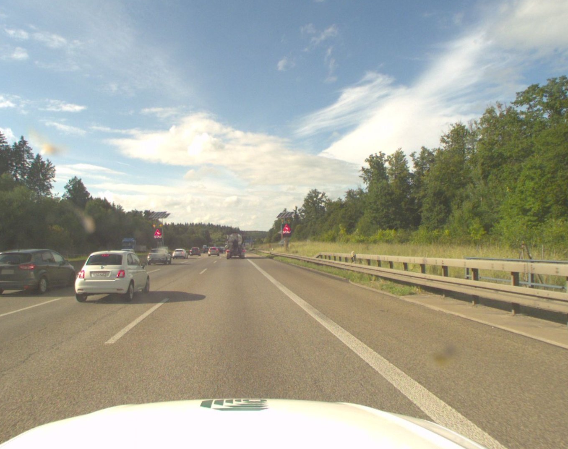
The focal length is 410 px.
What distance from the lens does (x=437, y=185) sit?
8203cm

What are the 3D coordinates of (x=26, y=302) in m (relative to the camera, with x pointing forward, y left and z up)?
(11.55, 8.05, -2.39)

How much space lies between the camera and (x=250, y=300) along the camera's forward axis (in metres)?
12.1

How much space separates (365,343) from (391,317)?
2.75 meters

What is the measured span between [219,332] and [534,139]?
6563cm

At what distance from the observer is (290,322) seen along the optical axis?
832 centimetres

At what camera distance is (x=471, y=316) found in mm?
8871

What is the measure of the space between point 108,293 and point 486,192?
70.4 meters

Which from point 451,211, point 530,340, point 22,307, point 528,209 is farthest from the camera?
point 451,211

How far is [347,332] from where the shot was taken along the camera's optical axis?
24.4 ft

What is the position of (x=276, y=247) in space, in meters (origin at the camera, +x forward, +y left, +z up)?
(65.45, 1.66, -3.81)

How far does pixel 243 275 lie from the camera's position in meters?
23.5

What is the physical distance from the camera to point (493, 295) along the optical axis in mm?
8749

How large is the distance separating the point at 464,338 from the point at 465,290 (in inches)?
115

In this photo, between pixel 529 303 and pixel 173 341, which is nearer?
pixel 173 341

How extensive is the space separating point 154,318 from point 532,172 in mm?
57284

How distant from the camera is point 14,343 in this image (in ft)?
20.5

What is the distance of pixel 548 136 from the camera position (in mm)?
53829

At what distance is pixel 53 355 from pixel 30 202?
220 ft

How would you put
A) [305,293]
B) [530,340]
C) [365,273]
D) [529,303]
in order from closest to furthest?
1. [530,340]
2. [529,303]
3. [305,293]
4. [365,273]

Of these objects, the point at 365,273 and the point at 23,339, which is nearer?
the point at 23,339

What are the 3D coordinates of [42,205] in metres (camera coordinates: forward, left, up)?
(60.69, 38.98, 2.98)

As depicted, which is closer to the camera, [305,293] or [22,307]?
[22,307]
